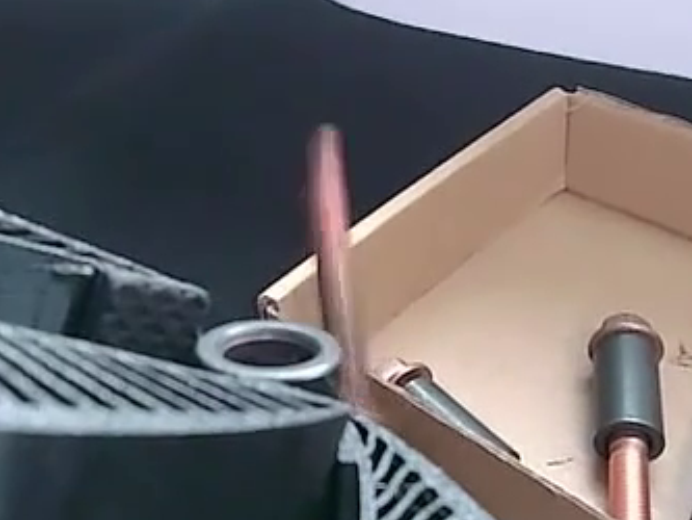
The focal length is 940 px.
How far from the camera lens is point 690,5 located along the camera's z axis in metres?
0.42

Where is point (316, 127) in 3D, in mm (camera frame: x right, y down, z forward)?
(-13, -59, 419)

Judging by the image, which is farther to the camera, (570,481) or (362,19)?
(362,19)

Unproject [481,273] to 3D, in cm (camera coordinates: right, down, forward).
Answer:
(4.7, 0.5, 33.1)

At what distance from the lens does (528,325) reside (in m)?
0.31

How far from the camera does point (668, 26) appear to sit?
1.403ft

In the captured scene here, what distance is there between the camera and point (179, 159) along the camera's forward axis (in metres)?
0.40

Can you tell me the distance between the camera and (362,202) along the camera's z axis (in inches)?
14.62

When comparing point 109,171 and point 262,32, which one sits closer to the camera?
point 109,171

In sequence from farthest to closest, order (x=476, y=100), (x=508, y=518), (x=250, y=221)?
(x=476, y=100)
(x=250, y=221)
(x=508, y=518)

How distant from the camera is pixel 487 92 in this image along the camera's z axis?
43.8cm

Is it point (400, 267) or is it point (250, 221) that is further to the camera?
point (250, 221)

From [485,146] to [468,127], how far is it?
0.325ft

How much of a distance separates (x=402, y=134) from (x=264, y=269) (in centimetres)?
10.6

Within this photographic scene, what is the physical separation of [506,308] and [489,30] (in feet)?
0.65

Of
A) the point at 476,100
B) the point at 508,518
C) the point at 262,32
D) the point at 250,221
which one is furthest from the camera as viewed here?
the point at 262,32

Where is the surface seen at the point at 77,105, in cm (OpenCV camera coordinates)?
(-12.8, -7.4, 44.4)

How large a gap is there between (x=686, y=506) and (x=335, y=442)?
0.538ft

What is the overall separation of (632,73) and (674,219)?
0.420 ft

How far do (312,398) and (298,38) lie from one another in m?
0.40

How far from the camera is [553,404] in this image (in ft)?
0.92

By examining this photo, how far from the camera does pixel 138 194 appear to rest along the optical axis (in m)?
0.38

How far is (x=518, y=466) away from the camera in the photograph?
228mm
